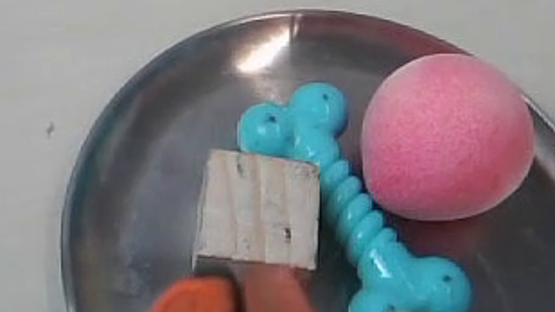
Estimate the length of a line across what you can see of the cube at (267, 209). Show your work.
Real size: about 5.1 cm
Edge pixels: (199, 208), (319, 210)
Apparent size = sqrt((319 - 199)^2 + (210 - 208)^2) = 120 px
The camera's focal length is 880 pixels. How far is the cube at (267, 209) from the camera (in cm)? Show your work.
Distance from the camera = focal length * real size / apparent size = 880 * 5.1 / 120 = 37.4 cm
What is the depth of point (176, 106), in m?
0.446
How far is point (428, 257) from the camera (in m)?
0.411
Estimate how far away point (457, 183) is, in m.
0.393
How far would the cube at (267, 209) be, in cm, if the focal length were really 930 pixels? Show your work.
Distance from the camera = focal length * real size / apparent size = 930 * 5.1 / 120 = 39.5 cm
